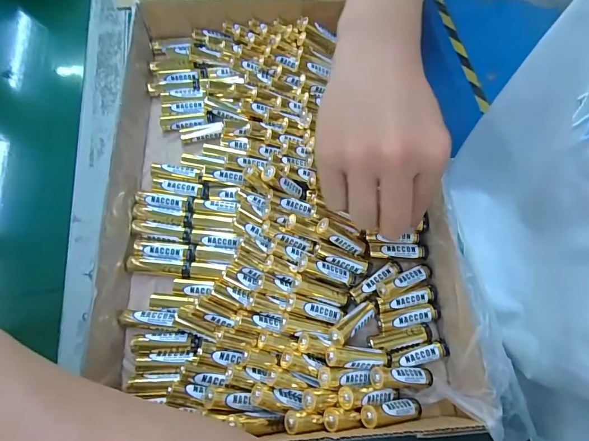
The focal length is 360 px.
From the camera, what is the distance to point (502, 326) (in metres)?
0.316

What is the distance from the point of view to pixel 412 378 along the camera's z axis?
253 millimetres

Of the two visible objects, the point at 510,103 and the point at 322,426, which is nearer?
the point at 322,426

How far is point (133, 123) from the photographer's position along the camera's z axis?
31.2 cm

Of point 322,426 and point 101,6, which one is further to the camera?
point 101,6

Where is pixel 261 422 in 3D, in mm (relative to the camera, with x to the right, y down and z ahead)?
(-22, 133, 236)

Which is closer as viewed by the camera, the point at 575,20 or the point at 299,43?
the point at 575,20

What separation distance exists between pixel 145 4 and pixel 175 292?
0.278 metres

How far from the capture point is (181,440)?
17.5 centimetres

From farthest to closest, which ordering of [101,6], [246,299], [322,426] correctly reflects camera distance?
[101,6]
[246,299]
[322,426]

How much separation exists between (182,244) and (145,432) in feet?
0.488

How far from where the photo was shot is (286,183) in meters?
0.294

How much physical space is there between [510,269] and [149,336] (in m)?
0.310

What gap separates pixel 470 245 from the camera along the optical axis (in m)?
0.360

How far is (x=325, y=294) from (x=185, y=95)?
23.5 cm

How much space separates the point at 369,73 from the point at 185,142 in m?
0.190

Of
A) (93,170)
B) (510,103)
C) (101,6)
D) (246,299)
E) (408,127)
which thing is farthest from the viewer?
(101,6)

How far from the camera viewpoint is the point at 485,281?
0.342 meters

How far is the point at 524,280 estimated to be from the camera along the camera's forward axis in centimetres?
31.0

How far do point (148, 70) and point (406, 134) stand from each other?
0.932ft

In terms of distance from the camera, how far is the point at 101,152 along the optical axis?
0.343 m

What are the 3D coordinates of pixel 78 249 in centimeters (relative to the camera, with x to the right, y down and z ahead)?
(-18.5, 2.5, 30.6)

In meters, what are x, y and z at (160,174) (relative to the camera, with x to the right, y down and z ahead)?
(-0.119, -0.041, 0.320)
